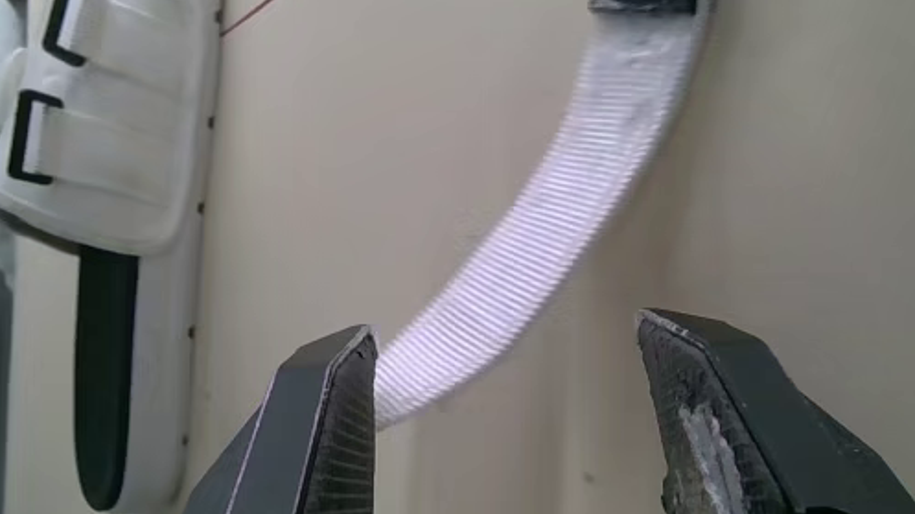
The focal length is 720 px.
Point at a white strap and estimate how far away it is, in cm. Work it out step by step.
Position in the image: (641, 56)
Endpoints: (423, 407), (667, 17)
Span in the image = √((667 − 423)² + (407 − 17)²) = 460 px
Physical span ≈ 7.5 cm
Distance = focal length × physical span / span in the image = 720 × 7.5 / 460 = 11.7 cm
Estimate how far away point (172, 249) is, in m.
0.275
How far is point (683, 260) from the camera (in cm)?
10.6
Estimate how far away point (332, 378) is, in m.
0.078
